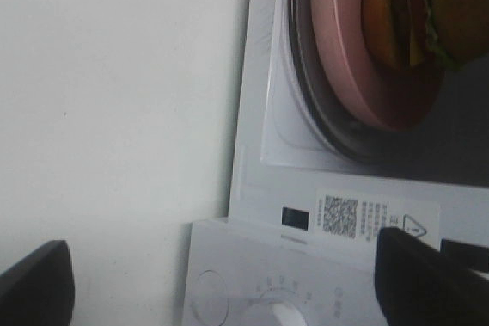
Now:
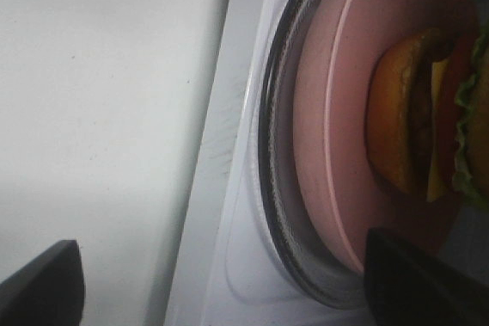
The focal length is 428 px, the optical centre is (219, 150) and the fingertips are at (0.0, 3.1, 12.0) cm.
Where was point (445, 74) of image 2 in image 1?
out of view
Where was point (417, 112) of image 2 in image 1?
[397, 1]
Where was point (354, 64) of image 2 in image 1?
out of view
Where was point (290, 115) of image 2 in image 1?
[309, 2]
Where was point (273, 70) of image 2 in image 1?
out of view
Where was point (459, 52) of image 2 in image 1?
out of view
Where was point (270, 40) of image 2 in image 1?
out of view
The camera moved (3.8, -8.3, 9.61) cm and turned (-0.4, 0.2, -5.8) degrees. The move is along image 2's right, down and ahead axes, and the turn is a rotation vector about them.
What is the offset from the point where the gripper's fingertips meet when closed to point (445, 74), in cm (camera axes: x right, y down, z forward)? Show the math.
Same point in image 1: out of view, so can't triangulate
Estimated depth ~ 23.0 cm
Right of the camera = (x - centre x) * depth / focal length = (445 - 219) * 23.0 / 428 = 12.1 cm
Down from the camera = (y - centre y) * depth / focal length = (74 - 150) * 23.0 / 428 = -4.1 cm
From the fingertips = (right, down, depth) - fingertips = (12.1, -4.1, 23.0) - (0.0, 3.1, 12.0) = (12.1, -7.2, 11.0) cm
Between the fingers? no
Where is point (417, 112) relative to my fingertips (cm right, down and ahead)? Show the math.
Same point in image 1: (397, 1)
Lens distortion: small
Corrected for the turn = (397, 1) rotated by (0.4, -0.2, 5.8) degrees = (410, 17)
Shift in y = 17 - 112 = -95 px
Pixels from centre = 17 - 150 = -133 px
Depth = (focal length * move down - pixels from centre * move ahead) / shift = (428 * (-8.3) - (-133) * 9.61) / (-95) = (-3552.4 - (-1278.13)) / (-95) = -2274.27 / (-95) = 23.9 cm
Right of the camera ~ 10.9 cm
Down from the camera ~ -2.1 cm
From the fingertips = (right, down, depth) - fingertips = (10.9, -2.1, 23.9) - (0.0, 3.1, 12.0) = (10.9, -5.2, 11.9) cm
Between the fingers? no
